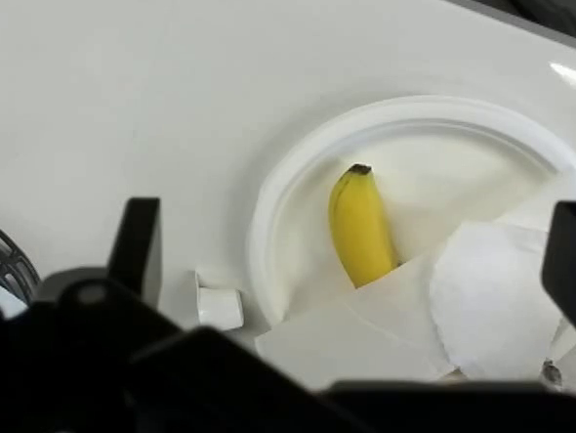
gripper aperture needed for the banana located at (355, 206)? I need it in centimeters. Format: JSON
Answer: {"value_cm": 3.6}
Give an estimate of the distance between the banana located at (355, 206) and the white plate located at (460, 157). I need it in centimeters. Format: JSON
Answer: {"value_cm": 7.1}
